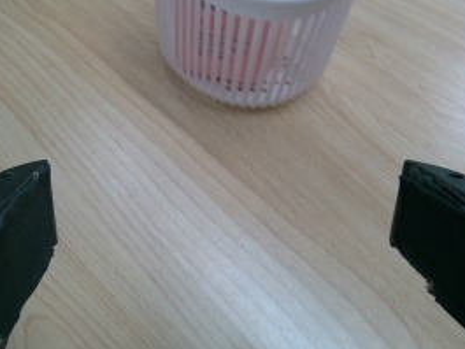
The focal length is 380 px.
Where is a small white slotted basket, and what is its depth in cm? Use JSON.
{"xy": [248, 42], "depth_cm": 19.8}
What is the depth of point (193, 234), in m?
0.208
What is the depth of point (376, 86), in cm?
26.8
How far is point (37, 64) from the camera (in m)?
0.283
